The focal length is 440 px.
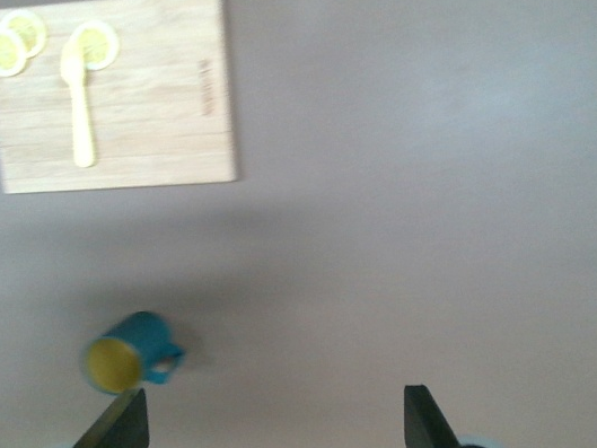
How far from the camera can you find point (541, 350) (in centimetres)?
56.7

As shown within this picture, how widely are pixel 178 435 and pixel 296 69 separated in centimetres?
55.3

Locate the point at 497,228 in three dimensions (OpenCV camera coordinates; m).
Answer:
(0.254, 0.006, 0.552)

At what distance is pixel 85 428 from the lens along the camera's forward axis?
0.669m

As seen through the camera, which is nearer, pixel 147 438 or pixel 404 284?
pixel 147 438

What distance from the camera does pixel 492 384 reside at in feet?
1.908

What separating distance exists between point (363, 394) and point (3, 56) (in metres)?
0.662

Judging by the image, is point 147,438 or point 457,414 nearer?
point 147,438

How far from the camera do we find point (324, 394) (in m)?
0.615

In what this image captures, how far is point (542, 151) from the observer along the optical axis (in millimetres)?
531

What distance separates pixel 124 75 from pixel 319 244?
1.095 feet

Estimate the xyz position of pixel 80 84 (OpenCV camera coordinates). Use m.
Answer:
(-0.282, -0.181, 0.572)

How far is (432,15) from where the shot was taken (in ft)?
1.718

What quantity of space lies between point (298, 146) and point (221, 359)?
32.1 cm

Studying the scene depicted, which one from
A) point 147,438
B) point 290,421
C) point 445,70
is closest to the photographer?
point 147,438

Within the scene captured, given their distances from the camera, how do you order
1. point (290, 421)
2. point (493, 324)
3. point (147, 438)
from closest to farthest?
point (147, 438) < point (493, 324) < point (290, 421)

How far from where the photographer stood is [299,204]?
57.9 cm

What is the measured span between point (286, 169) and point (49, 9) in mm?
365

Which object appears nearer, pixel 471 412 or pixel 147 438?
pixel 147 438

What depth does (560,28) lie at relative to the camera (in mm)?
508

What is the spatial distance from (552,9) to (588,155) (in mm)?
178

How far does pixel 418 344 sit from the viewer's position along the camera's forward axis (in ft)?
1.925

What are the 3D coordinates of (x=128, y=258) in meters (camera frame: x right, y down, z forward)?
(-0.240, 0.050, 0.619)
